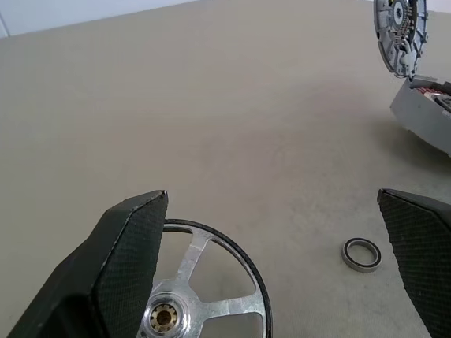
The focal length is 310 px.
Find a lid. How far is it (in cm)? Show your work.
Pixel: (400, 1)
Edges: (375, 29), (425, 31)
Apparent size = sqrt((425 - 375)**2 + (31 - 29)**2) = 50 px
Actual size ~ 2.7 cm
Distance from the camera = focal length * actual size / apparent size = 310 * 2.7 / 50 = 16.7 cm
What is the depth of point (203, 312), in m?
0.09
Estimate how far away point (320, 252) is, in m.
0.14
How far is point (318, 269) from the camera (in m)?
0.13
